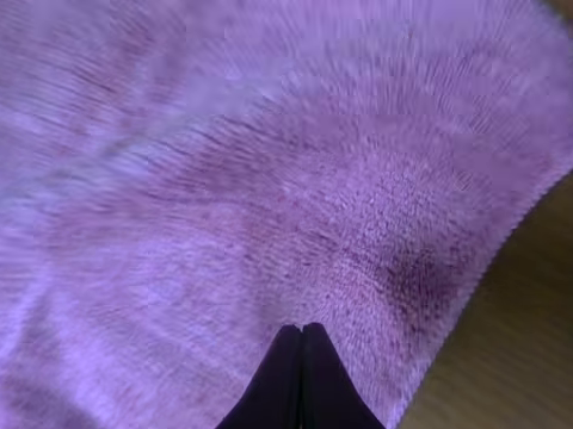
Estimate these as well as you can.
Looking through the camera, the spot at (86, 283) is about 16.7 cm away.
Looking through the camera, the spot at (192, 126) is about 15.6 cm away.
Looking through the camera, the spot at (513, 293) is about 12.9 cm away.
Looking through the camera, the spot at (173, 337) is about 15.7 cm away.
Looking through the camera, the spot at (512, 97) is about 13.0 cm away.
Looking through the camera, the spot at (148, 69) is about 16.1 cm away.
